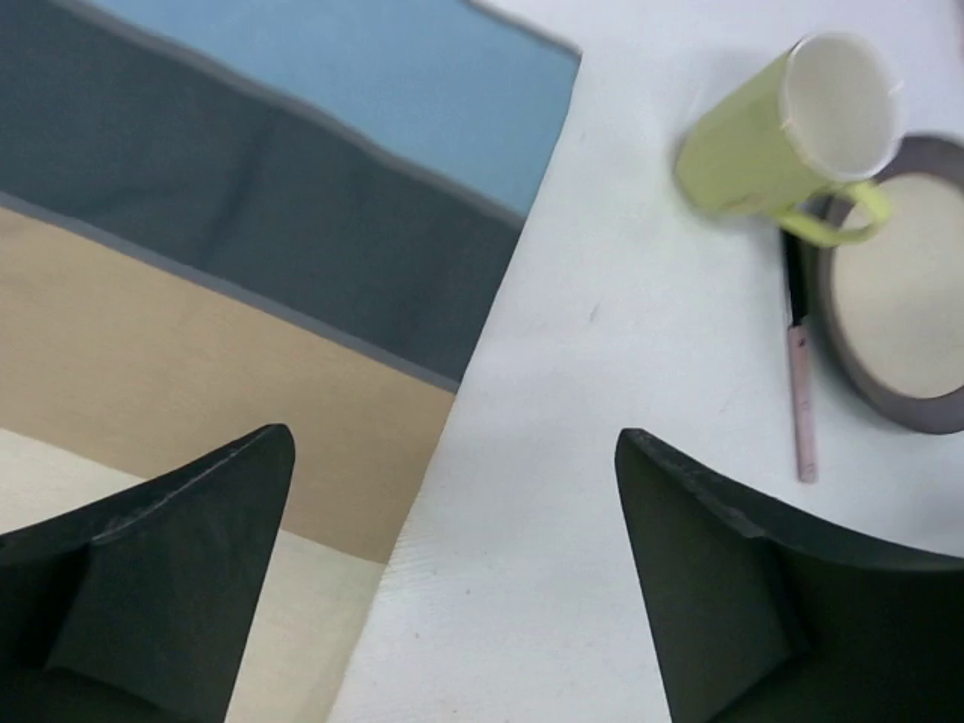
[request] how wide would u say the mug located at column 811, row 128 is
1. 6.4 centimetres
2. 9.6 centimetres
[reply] 2
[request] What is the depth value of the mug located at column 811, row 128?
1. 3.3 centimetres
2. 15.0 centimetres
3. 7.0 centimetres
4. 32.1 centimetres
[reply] 4
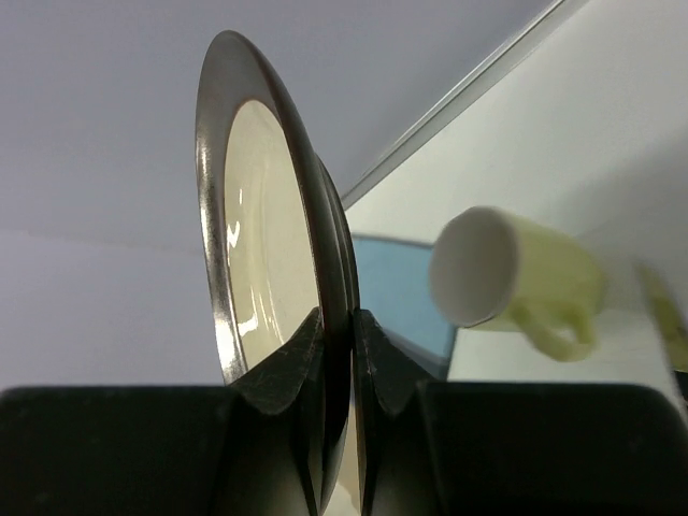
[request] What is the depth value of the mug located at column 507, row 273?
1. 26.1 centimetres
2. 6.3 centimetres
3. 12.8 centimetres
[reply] 1
